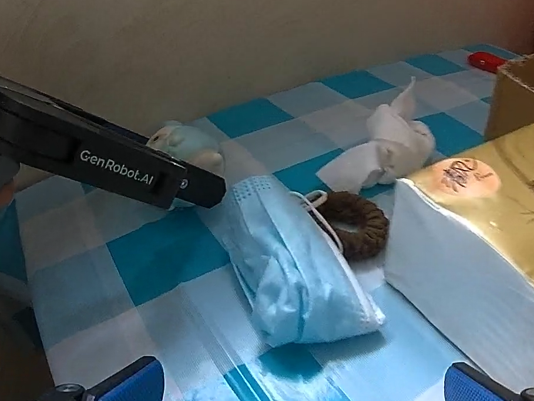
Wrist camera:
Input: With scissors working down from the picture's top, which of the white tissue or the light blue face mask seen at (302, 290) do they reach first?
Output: the white tissue
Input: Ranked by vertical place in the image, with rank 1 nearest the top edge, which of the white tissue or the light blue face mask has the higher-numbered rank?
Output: the light blue face mask
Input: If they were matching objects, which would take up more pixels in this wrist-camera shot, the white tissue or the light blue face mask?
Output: the light blue face mask
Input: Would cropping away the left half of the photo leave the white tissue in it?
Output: yes
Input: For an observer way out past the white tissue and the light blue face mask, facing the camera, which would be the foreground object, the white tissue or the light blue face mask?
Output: the white tissue
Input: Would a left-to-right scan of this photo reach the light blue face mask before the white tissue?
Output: yes
